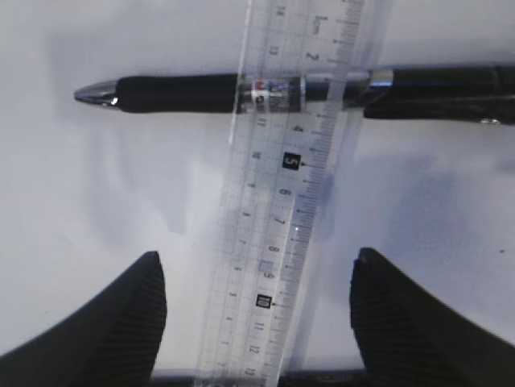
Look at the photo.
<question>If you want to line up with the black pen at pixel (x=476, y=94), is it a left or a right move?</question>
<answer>Right.</answer>
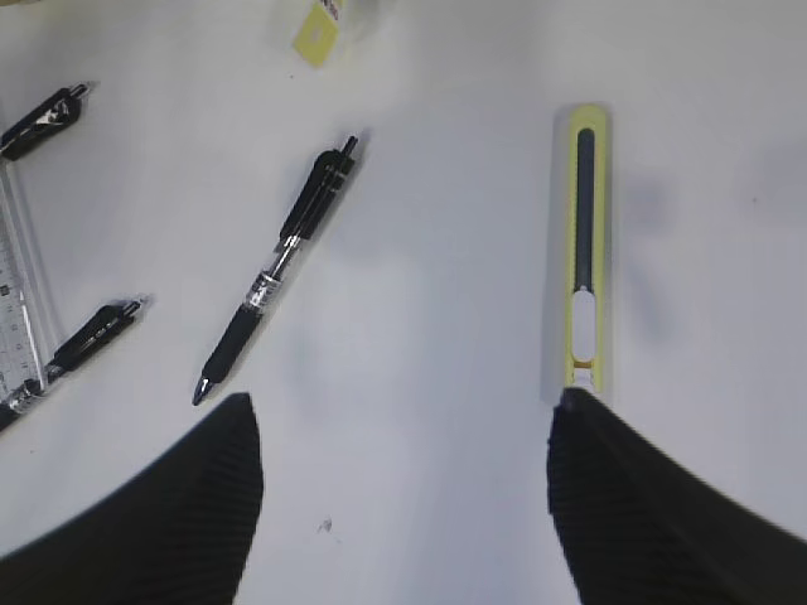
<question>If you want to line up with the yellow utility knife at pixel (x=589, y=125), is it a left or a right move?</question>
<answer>Right.</answer>
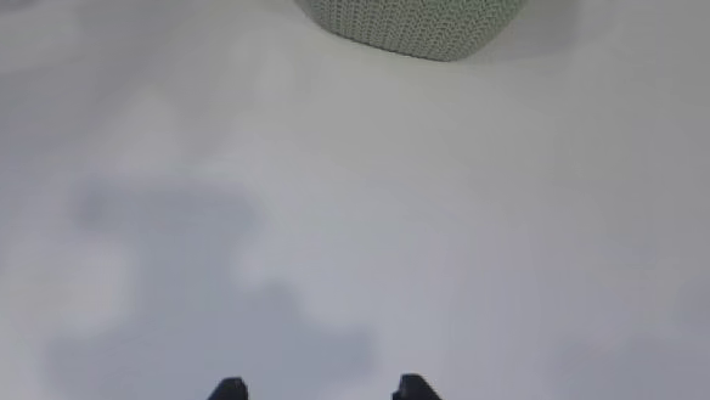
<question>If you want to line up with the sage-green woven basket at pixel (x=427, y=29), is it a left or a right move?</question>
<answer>Right.</answer>
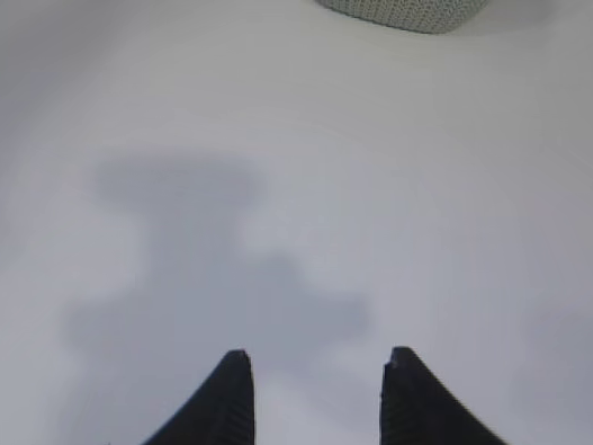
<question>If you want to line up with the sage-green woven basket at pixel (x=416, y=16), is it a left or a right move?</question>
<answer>Right.</answer>
